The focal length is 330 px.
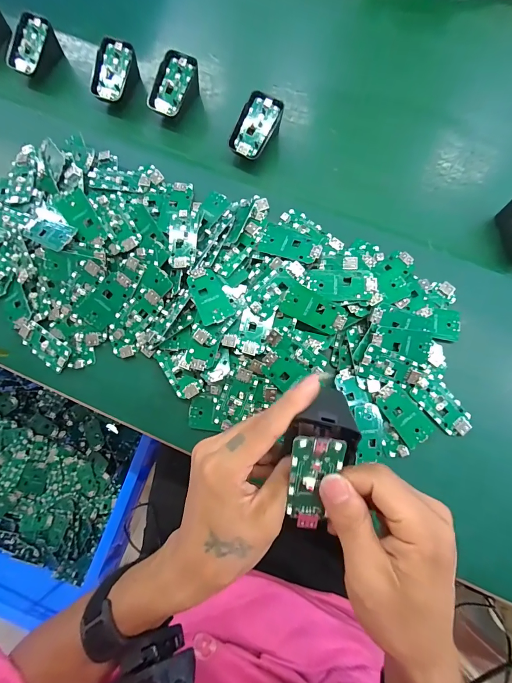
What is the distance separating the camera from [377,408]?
32.1 centimetres

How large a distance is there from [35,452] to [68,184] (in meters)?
0.546

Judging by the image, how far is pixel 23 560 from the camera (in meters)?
0.623

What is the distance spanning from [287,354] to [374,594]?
190 mm

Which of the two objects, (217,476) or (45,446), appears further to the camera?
(45,446)

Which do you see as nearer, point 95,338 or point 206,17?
point 95,338

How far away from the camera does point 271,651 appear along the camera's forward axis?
0.327 metres

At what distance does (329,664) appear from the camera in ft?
1.097

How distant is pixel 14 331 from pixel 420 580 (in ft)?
1.361

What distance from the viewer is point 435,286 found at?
1.135ft

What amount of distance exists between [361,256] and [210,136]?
257 millimetres

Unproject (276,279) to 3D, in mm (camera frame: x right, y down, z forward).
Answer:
(20, -62, 329)

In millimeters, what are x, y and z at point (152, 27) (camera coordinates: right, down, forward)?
(-189, -576, 607)

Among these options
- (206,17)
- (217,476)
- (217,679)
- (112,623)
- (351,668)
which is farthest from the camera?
(206,17)

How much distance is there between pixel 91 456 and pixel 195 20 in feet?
2.929

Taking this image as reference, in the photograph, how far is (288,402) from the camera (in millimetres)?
201

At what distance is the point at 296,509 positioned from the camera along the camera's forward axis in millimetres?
214

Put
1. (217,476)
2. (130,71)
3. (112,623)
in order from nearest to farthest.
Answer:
(217,476), (112,623), (130,71)

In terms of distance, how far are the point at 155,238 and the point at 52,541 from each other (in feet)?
2.048

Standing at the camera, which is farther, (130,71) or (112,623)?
(130,71)

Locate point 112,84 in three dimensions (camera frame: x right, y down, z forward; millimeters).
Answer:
(-179, -321, 413)

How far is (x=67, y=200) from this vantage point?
35.1 centimetres

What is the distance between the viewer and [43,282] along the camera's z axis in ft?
1.171
